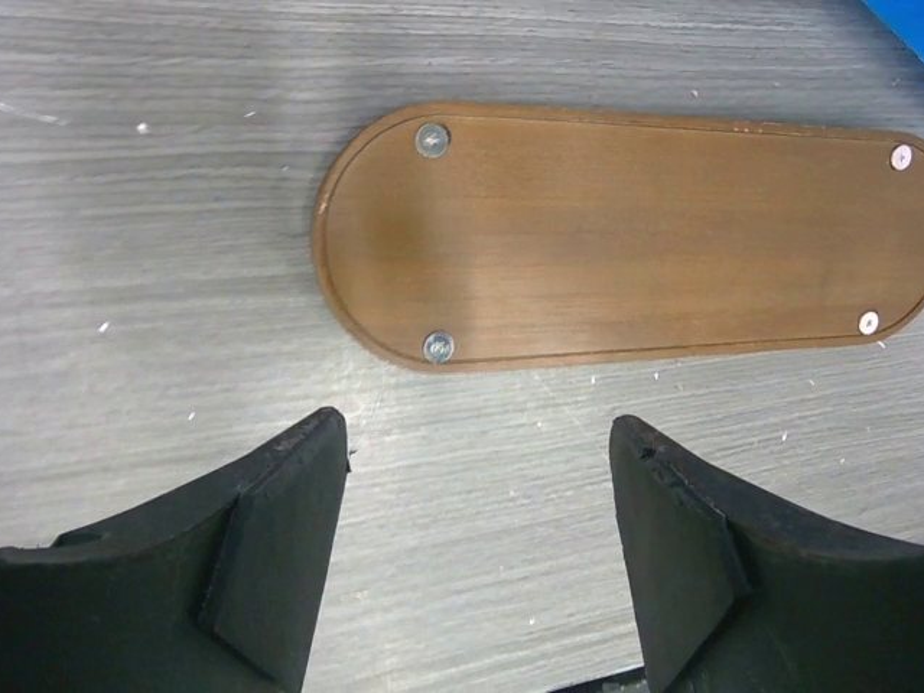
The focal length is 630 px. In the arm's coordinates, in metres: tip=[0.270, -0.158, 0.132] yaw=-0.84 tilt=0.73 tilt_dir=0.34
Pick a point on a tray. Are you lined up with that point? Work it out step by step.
Tray: at (640, 238)
Spot straight below the gripper: (400, 350)
Offset right in the image ≈ 0.100 m
Offset up in the image ≈ 0.041 m
Image right, in the arm's axes = (cos(yaw), sin(yaw)) = (cos(-0.84), sin(-0.84)) = (0.667, -0.745)
Image up, in the arm's axes = (-sin(yaw), cos(yaw)) = (0.745, 0.667)
Move = offset right × image right + offset up × image up = 0.100 × (0.667, -0.745) + 0.041 × (0.745, 0.667) = (0.097, -0.047) m
Goal = tip + move = (0.270, -0.158) + (0.097, -0.047) = (0.367, -0.205) m
Length of the move = √(0.097² + (-0.047)²) = 0.108 m
Lined up (within 0.02 m)? 0.108 ≥ 0.02, so no
